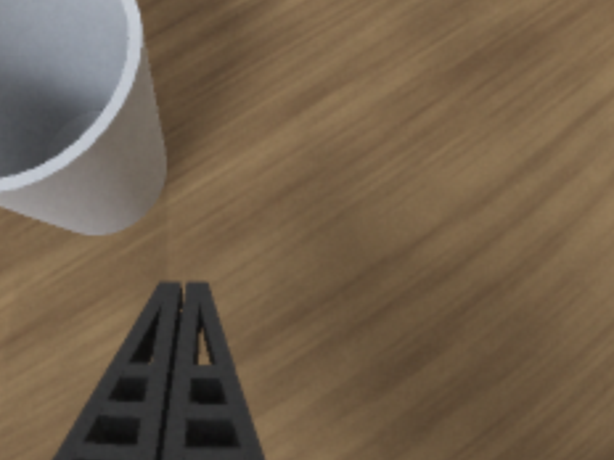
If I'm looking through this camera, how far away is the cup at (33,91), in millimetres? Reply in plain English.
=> It's roughly 184 mm from the lens.
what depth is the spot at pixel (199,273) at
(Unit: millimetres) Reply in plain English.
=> The depth is 199 mm.
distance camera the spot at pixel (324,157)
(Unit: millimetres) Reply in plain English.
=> Depth: 209 mm.
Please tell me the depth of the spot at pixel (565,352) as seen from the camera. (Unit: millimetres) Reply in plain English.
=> About 193 mm.
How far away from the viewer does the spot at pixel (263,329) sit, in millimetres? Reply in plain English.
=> Estimated at 195 mm.
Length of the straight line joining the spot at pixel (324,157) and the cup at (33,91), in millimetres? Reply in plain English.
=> I get 98 mm.
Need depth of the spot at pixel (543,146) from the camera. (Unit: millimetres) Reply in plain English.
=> I'd say 210 mm.
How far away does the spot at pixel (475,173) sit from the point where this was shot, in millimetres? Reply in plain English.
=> Depth: 208 mm.
